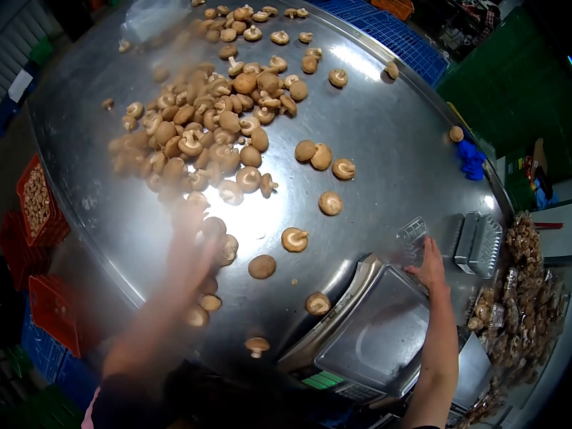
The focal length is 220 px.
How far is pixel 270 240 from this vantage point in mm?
479

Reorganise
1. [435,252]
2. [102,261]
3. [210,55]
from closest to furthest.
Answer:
[102,261]
[435,252]
[210,55]

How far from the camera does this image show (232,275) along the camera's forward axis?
45.6 centimetres

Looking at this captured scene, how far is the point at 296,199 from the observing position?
0.49 m

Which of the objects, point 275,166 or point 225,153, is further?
point 275,166

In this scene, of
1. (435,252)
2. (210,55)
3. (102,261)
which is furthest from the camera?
(210,55)

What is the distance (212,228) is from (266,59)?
1.611 ft

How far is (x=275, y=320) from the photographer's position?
461 mm

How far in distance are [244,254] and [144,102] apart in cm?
48.6

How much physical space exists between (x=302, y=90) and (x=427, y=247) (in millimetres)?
510

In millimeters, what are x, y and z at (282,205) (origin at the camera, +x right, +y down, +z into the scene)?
(-7, -20, 491)

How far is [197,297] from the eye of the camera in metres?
0.41

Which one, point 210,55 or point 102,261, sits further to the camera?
point 210,55

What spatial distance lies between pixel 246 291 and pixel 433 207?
0.57m

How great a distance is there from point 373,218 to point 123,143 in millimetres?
647

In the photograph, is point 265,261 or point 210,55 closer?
point 265,261

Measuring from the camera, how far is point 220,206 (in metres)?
0.48

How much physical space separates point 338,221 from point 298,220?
0.10 m

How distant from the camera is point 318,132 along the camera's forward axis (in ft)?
1.70

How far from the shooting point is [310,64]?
0.50 meters

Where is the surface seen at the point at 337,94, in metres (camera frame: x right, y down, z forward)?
(0.151, -0.330, 0.537)

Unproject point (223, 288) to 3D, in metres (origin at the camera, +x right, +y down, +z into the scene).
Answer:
(-0.135, 0.163, 0.451)

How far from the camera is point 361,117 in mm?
543
